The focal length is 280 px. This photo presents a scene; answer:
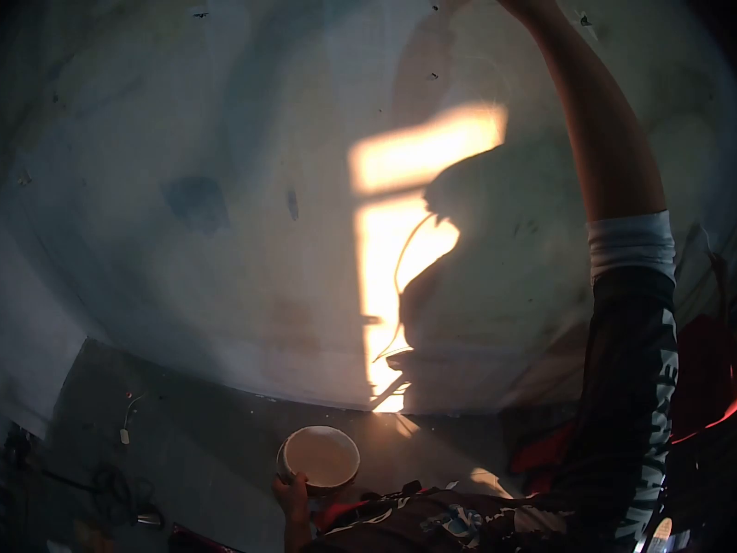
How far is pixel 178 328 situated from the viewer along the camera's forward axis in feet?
3.25

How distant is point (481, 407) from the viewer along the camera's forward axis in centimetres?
129.2

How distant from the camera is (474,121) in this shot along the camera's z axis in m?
0.41

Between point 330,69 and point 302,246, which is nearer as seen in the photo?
point 330,69

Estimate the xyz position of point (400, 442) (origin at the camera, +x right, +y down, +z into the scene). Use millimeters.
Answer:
(187, 900, 1342)

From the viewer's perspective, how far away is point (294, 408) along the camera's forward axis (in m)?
1.51

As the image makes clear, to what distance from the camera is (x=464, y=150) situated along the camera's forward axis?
46.0 cm

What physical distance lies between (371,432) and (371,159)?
4.607 feet

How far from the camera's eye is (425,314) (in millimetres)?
803

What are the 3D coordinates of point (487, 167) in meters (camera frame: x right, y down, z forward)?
(0.230, -0.209, 0.481)

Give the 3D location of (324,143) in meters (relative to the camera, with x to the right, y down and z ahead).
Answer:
(-0.077, -0.243, 0.472)

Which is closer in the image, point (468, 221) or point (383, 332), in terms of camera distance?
point (468, 221)

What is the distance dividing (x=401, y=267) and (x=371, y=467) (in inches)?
45.66

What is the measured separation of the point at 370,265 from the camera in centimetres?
69.0

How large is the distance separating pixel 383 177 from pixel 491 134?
0.731 ft

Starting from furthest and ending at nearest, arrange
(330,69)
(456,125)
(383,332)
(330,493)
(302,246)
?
(383,332) > (302,246) > (330,493) > (456,125) > (330,69)

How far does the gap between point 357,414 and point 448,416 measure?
520mm

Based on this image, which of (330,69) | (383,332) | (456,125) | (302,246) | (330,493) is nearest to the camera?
(330,69)

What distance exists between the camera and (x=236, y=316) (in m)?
0.89

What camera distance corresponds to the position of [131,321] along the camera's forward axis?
0.99 m

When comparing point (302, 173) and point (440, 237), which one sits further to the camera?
point (440, 237)

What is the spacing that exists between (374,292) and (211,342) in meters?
0.76

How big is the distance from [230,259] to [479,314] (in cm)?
72.2
